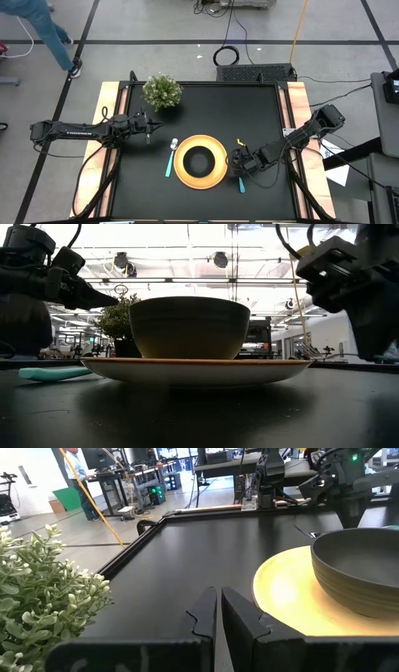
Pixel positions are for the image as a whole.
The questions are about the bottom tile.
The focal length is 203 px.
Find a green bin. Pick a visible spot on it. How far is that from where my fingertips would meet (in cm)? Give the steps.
Where the fingertips would meet: at (219, 596), depth ≈ 11.0 cm
Green bin: at (67, 498), depth ≈ 552.9 cm
Forward = object depth - fingertip depth = 552.9 - 11.0 = 541.9 cm
Right of the fingertips ≈ -370.2 cm
Down from the fingertips ≈ -176.7 cm
Distance = √(forward² + right² + down²) = √(541.9² + (-370.2)² + (-176.7)²) = 679.7 cm
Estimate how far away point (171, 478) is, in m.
5.005
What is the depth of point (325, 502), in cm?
42.9
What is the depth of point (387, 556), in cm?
28.1
